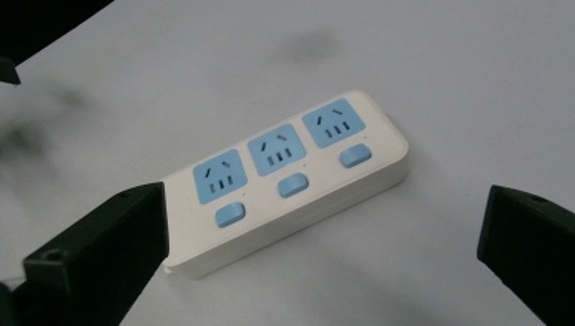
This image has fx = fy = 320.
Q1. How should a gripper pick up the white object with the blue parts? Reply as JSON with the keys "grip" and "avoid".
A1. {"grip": "hold it across its narrow width by the long sides of the casing", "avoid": "pressing the switches or poking into the socket holes"}

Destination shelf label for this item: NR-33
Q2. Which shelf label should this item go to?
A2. NR-33

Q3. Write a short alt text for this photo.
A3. White and blue power strip between black gripper fingers

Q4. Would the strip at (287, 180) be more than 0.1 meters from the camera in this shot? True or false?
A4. True.

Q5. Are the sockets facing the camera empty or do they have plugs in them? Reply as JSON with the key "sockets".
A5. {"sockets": "empty"}

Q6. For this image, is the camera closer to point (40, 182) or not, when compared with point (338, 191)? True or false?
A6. False.

